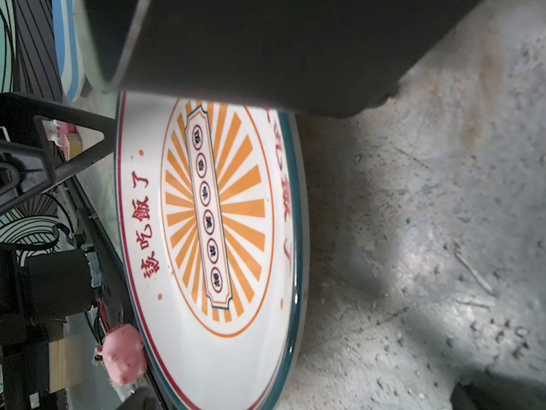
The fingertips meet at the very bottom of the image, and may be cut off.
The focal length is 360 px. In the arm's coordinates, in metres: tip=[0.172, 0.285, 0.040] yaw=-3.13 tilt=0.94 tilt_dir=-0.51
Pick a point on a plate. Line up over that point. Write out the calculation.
Plate: at (211, 185)
Where the gripper would land: (379, 363)
Offset right in the picture ≈ -0.102 m
Offset up in the picture ≈ 0.052 m
Picture right, in the arm's axes = (cos(yaw), sin(yaw)) = (cos(-3.13), sin(-3.13)) = (-1.000, -0.012)
Picture up, in the arm's axes = (-sin(yaw), cos(yaw)) = (0.012, -1.000)
Move = offset right · picture right + offset up · picture up = -0.102 · (-1.000, -0.012) + 0.052 · (0.012, -1.000) = (0.103, -0.051) m
New position = tip + move = (0.172, 0.285) + (0.103, -0.051) = (0.275, 0.234) m
Length of the move = √(0.103² + (-0.051)²) = 0.115 m
Lined up before moving (within 0.02 m)? 0.115 ≥ 0.02, so no
